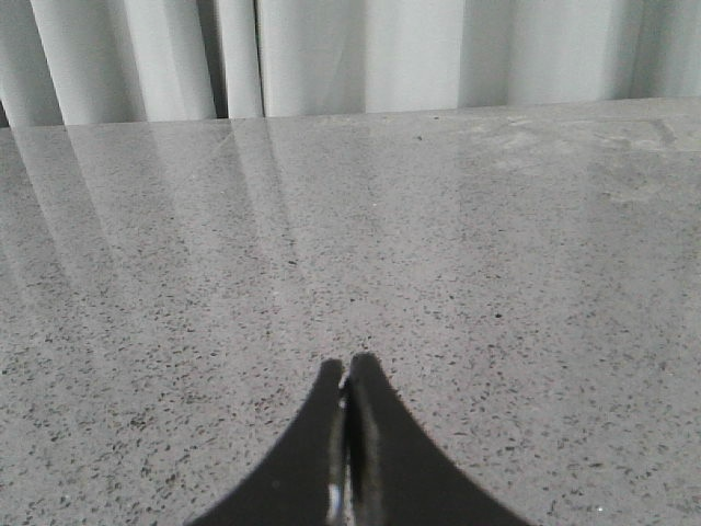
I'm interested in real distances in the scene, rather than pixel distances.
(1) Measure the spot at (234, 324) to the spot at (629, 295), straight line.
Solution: About 19.9 cm.
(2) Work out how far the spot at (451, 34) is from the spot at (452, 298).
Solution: Around 40.3 cm, point to point.
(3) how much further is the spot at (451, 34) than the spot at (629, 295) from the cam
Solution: Looks like 31.2 cm.
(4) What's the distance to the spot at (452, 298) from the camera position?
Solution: 28.1 cm, roughly.
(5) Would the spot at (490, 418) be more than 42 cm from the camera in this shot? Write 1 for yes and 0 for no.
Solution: 0
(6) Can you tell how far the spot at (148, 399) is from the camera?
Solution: About 22.9 cm.
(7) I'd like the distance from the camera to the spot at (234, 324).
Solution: 27.3 cm from the camera.
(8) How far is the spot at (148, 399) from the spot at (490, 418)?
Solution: roughly 14.0 cm
